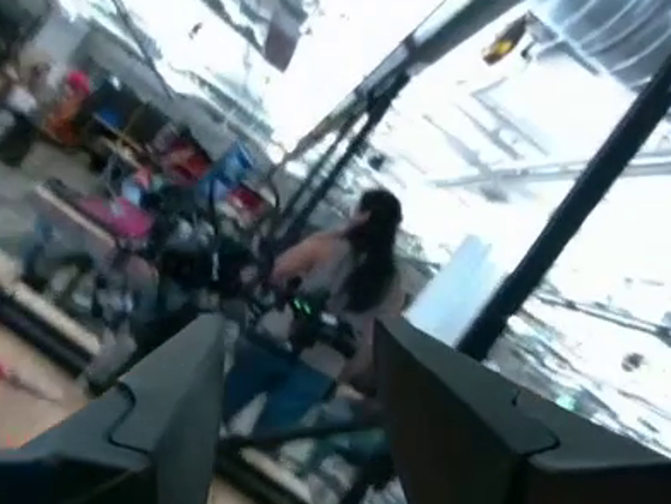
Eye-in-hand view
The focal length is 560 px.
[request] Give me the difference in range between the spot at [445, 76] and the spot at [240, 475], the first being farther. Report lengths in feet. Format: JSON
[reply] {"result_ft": 9.7}
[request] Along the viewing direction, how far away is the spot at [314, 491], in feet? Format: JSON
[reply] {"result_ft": 3.0}
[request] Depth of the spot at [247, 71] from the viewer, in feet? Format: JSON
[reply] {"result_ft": 15.9}
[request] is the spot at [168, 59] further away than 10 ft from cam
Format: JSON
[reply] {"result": true}
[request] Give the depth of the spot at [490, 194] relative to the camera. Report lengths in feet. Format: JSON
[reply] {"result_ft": 14.9}
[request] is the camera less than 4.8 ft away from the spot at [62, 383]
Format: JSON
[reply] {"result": true}
